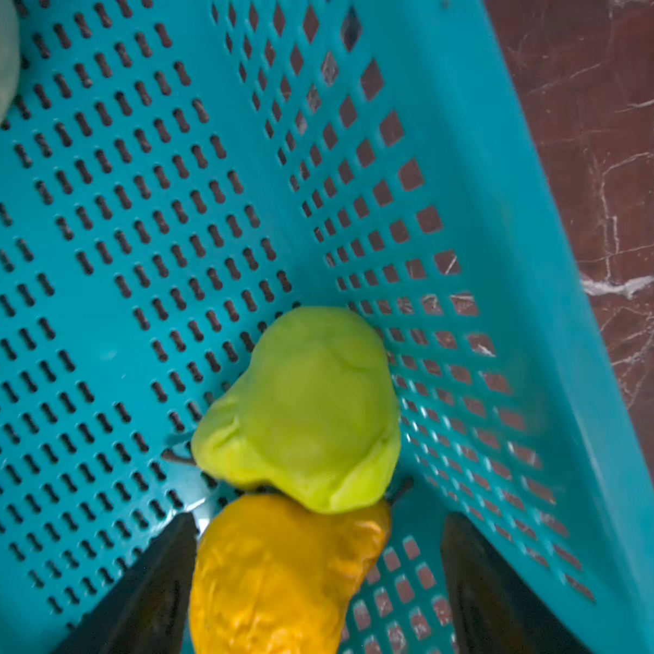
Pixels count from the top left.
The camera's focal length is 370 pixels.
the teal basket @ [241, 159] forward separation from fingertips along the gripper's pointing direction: 4.3 inches
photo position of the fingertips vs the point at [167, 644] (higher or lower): higher
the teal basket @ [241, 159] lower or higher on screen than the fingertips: higher
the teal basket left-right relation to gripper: left
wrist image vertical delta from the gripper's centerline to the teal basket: up 3.0 inches
